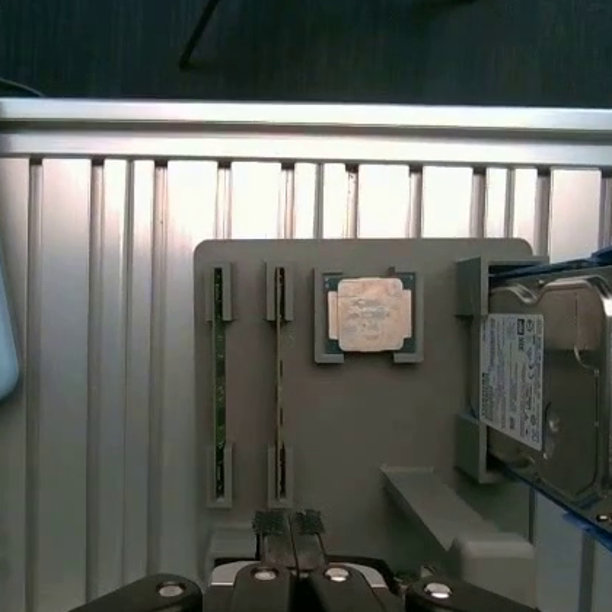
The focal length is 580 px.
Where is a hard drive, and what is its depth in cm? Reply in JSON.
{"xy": [574, 402], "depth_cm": 23.0}
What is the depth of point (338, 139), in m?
0.357
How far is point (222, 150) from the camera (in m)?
0.359
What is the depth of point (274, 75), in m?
1.151
